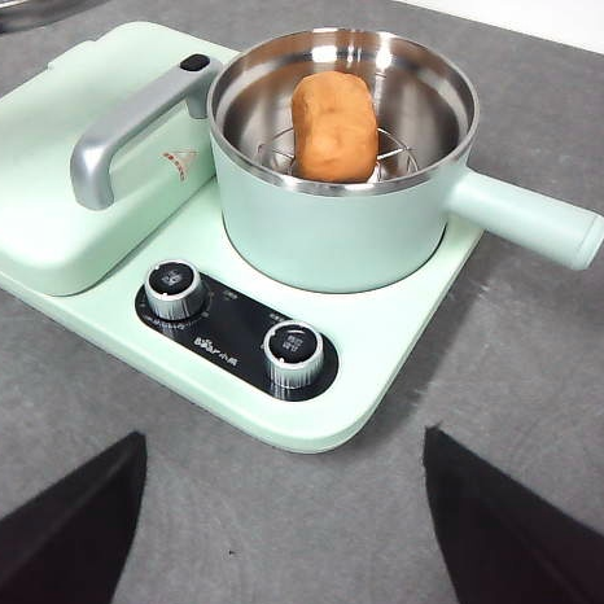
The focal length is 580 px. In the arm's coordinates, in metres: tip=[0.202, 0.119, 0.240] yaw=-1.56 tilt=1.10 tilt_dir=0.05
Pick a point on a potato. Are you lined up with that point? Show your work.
Potato: at (336, 126)
Going straight down, the gripper lands: below the image
Error right in the image ≈ 0.025 m
Error up in the image ≈ 0.241 m
Image right, in the arm's axes = (cos(yaw), sin(yaw)) = (cos(-1.56), sin(-1.56)) = (0.011, -1.000)
Image up, in the arm's axes = (-sin(yaw), cos(yaw)) = (1.000, 0.011)
Move = error right × image right + error up × image up = 0.025 × (0.011, -1.000) + 0.241 × (1.000, 0.011) = (0.241, -0.022) m
Target = tip + move = (0.202, 0.119) + (0.241, -0.022) = (0.443, 0.097) m
Length of the move = √(0.241² + (-0.022)²) = 0.242 m
Lined up (within 0.02 m)? 0.242 ≥ 0.02, so no
